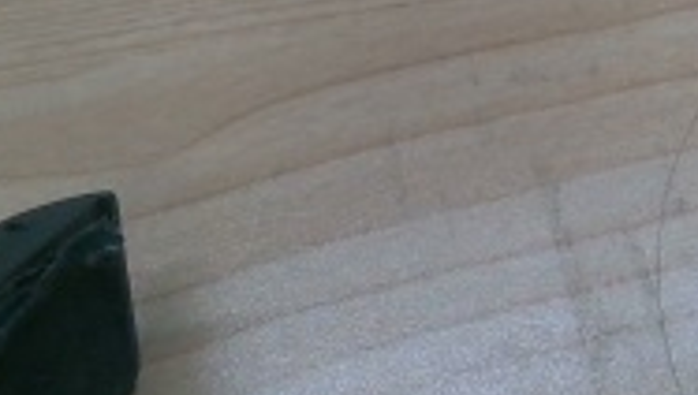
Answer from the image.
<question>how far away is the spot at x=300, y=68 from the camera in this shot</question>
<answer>4.7 in.</answer>
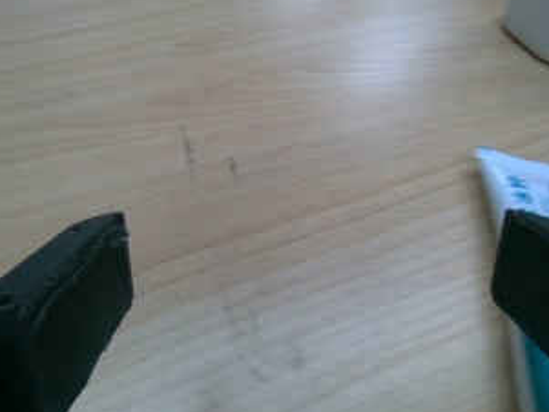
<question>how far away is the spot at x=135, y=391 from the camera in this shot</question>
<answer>5.8 in.</answer>
